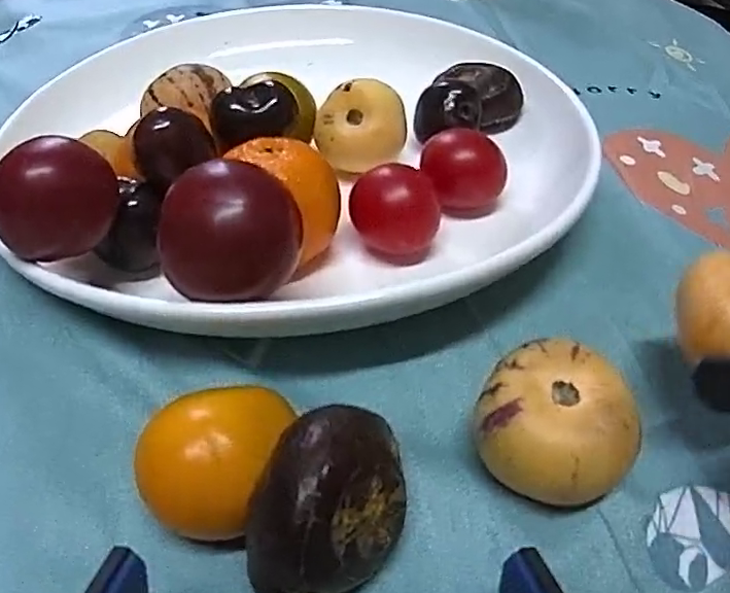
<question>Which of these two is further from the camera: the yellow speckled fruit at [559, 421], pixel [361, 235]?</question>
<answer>I think pixel [361, 235].</answer>
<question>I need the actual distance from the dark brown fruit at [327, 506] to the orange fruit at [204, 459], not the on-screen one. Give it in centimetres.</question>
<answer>Just about 3.0cm.</answer>
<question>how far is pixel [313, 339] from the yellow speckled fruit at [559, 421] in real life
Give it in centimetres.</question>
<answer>Estimated: 8.1cm.</answer>
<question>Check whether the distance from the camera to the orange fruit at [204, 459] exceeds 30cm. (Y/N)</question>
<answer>N</answer>
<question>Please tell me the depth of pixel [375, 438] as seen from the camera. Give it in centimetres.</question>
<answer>Approximately 13.5cm.</answer>
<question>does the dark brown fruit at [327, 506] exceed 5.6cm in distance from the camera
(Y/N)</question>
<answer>Y</answer>
